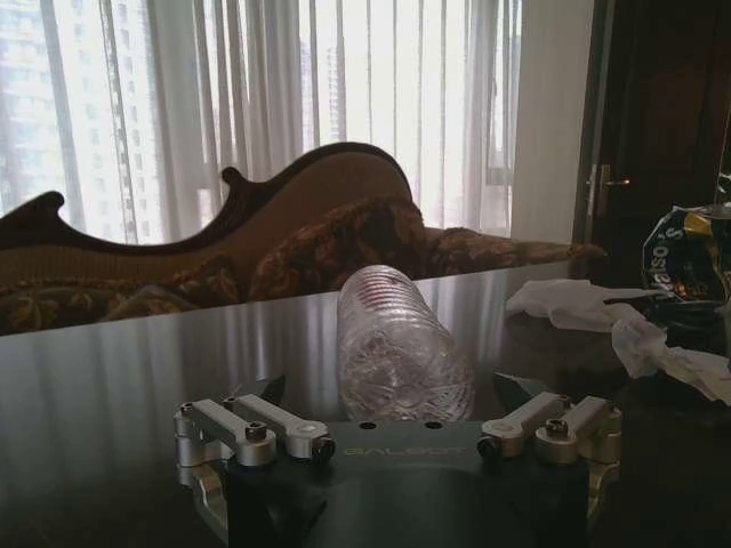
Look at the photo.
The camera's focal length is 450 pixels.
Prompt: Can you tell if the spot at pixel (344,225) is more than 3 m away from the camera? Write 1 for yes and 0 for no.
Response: 0

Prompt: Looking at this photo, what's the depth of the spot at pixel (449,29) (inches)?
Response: approx. 104.8 in

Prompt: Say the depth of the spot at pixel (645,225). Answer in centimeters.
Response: approx. 216.3 cm

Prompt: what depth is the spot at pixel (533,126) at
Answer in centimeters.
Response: approx. 231.5 cm

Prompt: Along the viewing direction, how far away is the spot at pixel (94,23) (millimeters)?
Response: approx. 1782 mm

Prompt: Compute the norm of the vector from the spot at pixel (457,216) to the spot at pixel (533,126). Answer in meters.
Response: approx. 0.781 m

